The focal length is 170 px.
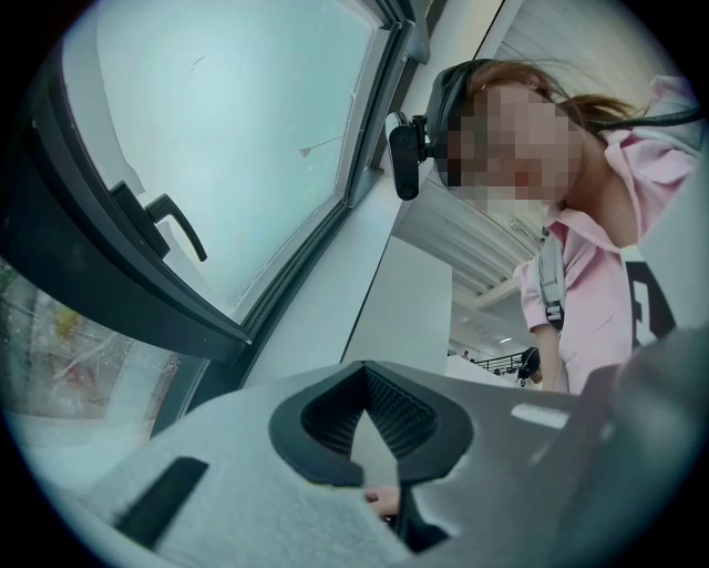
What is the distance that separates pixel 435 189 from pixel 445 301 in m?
1.198

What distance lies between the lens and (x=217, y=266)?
1.032 ft

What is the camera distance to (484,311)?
2.328 meters

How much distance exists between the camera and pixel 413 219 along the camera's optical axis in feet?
5.750

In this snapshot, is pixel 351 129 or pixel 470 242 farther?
pixel 470 242

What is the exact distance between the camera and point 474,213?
142.6 cm

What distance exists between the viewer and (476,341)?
303.1 cm

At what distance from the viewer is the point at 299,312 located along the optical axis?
0.597 m

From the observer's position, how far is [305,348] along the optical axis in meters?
0.548

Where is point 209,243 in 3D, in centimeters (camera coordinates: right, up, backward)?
(-29.7, 7.4, -26.7)

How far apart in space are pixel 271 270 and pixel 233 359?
0.312 m

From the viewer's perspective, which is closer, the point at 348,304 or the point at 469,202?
the point at 348,304

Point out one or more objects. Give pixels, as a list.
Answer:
- window handle (185, 222)

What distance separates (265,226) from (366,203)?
75.0 cm

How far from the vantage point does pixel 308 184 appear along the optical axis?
0.529 m

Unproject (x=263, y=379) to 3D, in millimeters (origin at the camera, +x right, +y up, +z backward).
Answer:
(-307, -323, -453)

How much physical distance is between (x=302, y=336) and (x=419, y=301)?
524mm

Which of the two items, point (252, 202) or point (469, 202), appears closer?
point (252, 202)
